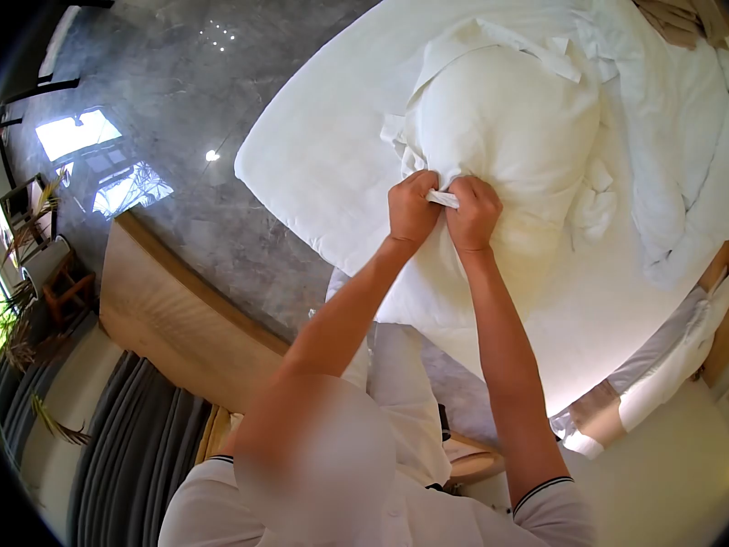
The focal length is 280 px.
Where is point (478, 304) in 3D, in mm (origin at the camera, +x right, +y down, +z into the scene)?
(177, 49, 408)

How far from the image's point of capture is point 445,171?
384 millimetres

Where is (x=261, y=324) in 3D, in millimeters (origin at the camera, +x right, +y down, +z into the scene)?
(-625, 302, 1583)

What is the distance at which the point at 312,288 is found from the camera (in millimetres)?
1321

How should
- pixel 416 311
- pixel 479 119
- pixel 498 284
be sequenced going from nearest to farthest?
pixel 479 119 → pixel 498 284 → pixel 416 311

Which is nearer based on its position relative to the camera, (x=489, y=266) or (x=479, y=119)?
(x=479, y=119)

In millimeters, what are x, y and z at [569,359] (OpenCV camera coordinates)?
(802, 349, 843)

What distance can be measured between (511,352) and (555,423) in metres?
2.06

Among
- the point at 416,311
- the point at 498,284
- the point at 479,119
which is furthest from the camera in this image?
the point at 416,311

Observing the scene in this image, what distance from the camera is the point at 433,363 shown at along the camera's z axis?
175.5 cm

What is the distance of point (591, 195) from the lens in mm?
466

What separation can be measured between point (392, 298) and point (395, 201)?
21.4 centimetres

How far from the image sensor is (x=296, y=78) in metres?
0.44

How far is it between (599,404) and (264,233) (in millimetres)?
2503

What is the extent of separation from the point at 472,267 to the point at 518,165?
18.0 cm

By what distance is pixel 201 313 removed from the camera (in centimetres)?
129.7

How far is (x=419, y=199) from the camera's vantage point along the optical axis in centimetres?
38.4

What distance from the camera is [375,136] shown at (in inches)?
19.26

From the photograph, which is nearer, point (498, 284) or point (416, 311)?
point (498, 284)

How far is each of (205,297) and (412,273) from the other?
1262mm

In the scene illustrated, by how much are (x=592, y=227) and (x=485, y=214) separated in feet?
1.31

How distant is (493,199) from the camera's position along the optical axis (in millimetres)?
358
